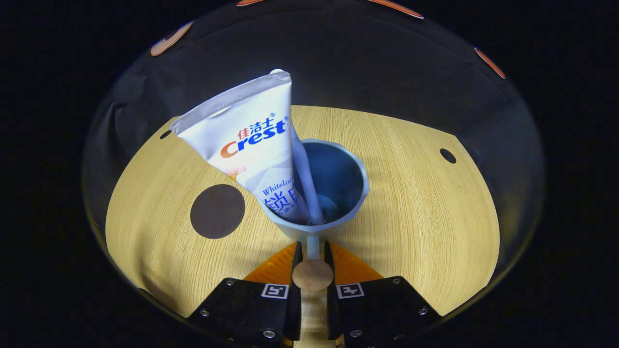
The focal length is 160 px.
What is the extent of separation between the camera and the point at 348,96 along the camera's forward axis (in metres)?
0.290

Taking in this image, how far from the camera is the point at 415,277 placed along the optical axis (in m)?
0.113

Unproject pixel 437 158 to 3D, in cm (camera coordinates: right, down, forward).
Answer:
(25.9, -4.7, 23.5)

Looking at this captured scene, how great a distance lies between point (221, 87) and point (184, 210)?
13.00 inches

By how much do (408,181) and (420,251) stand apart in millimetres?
120

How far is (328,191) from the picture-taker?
0.166m

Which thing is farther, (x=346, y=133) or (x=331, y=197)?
(x=346, y=133)

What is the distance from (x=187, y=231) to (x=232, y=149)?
18.9 cm

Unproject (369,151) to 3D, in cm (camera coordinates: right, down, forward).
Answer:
(9.8, -5.1, 24.1)

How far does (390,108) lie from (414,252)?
0.335 m

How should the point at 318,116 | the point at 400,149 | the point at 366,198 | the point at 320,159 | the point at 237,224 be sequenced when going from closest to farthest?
the point at 320,159
the point at 237,224
the point at 366,198
the point at 400,149
the point at 318,116

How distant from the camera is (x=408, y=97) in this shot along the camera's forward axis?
0.809ft

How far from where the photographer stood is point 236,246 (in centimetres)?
14.2

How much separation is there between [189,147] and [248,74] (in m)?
0.221

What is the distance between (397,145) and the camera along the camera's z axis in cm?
25.4

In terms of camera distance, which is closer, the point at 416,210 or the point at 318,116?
the point at 416,210

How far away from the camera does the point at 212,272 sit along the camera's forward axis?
4.61 inches

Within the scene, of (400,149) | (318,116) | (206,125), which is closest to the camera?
(206,125)

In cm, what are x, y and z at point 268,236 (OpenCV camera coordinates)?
(-4.6, 7.1, 15.3)

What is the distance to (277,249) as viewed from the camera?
0.476ft

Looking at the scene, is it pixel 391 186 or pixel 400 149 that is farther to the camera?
pixel 400 149

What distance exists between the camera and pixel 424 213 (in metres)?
0.167

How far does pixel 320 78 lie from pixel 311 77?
0.020 meters
